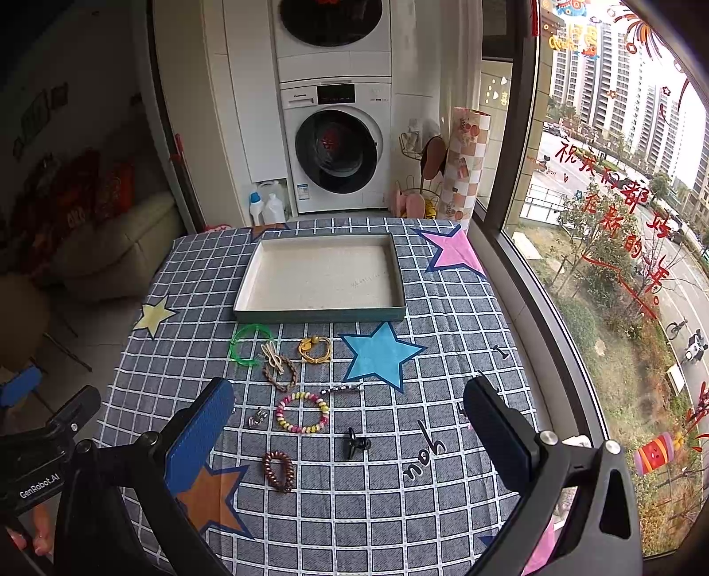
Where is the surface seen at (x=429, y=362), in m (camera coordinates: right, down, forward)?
(0.124, 0.091, 0.395)

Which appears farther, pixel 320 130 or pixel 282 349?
pixel 320 130

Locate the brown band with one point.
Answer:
[279, 471]

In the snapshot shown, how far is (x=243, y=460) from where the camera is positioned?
0.30 metres

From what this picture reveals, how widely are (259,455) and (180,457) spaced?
29.7 cm

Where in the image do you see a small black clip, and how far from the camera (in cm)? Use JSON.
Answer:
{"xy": [357, 445], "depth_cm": 31.5}

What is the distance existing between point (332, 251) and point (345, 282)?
0.10 meters

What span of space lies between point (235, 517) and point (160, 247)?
4.604 ft

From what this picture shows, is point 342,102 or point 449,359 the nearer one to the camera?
point 449,359

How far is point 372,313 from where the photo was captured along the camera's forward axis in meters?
0.43

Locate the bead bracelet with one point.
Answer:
(302, 412)

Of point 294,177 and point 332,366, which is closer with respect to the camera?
point 332,366

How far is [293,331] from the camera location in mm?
445

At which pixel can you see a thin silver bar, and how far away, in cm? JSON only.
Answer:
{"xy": [341, 388], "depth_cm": 37.4}

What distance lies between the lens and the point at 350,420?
13.50 inches

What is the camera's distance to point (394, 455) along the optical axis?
30.7 centimetres

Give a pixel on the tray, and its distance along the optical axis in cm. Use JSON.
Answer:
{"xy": [319, 313], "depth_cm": 43.5}

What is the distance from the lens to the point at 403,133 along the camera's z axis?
1.31 metres

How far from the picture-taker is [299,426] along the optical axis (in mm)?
338

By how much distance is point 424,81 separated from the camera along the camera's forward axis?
113.1 cm

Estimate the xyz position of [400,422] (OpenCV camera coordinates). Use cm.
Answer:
(7.1, 16.1, 33.7)

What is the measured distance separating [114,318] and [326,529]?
65.81 inches
